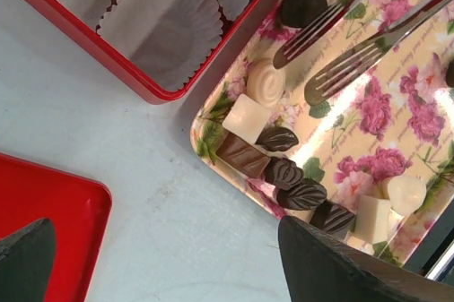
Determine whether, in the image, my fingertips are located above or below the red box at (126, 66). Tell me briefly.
The fingertips appear below the red box at (126, 66) in the image.
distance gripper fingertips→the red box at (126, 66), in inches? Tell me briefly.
4 inches from the fingertips.
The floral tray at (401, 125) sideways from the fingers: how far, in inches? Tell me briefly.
Just about 7 inches to the right.
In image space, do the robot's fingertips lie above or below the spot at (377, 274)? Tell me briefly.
In the photo, the robot's fingertips are above the spot at (377, 274).
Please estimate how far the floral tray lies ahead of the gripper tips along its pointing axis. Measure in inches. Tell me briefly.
Estimated 6 inches.
